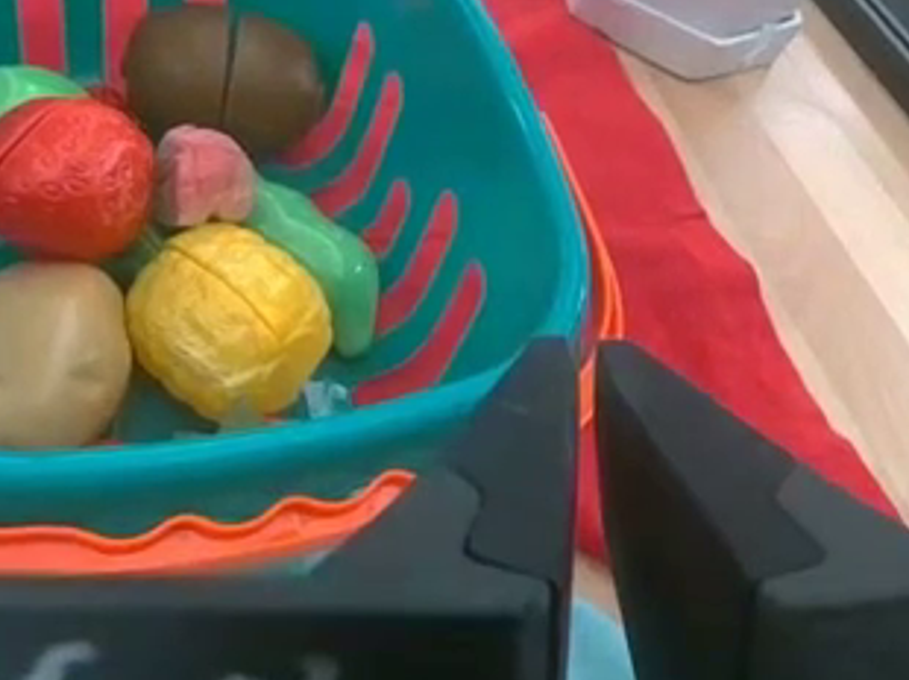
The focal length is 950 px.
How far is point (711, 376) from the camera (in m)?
0.33
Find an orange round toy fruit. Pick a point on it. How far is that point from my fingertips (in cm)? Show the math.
Where the fingertips would meet: pixel (591, 398), depth ≈ 10.9 cm
Orange round toy fruit: pixel (60, 165), depth ≈ 23.9 cm
Ahead = object depth - fingertip depth = 23.9 - 10.9 = 13.0 cm
Right of the fingertips ≈ -12.1 cm
Down from the fingertips ≈ -3.6 cm
Total distance = sqrt(ahead^2 + right^2 + down^2) = sqrt(13.0^2 + (-12.1)^2 + (-3.6)^2) = 18.1 cm
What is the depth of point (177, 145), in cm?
26.5
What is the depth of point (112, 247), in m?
0.25
